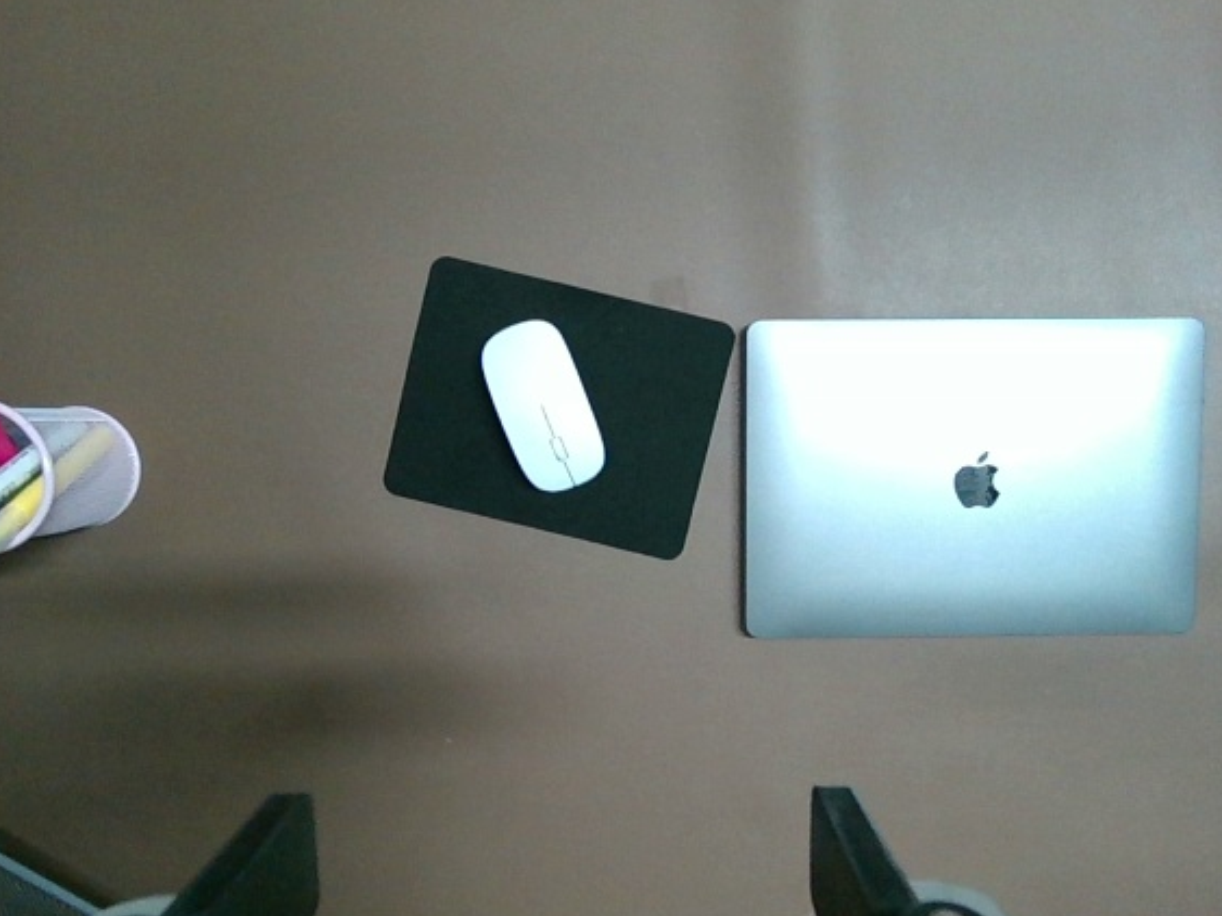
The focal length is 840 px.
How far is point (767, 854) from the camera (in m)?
0.579
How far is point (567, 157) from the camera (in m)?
0.547
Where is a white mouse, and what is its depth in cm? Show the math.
Position in the image: (530, 367)
Edges: (511, 325), (574, 487)
Size in pixels = √((574 - 511)² + (487 - 325)²) = 174 px
True size ≈ 11.1 cm
Depth = focal length × true size / size in pixels = 840 × 11.1 / 174 = 53.6 cm
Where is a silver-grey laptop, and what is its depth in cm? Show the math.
Position in the image: (958, 476)
Edges: (747, 478), (1199, 478)
Size in pixels = 1199 - 747 = 452 px
True size ≈ 30.0 cm
Depth = focal length × true size / size in pixels = 840 × 30.0 / 452 = 55.8 cm
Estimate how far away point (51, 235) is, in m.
0.553
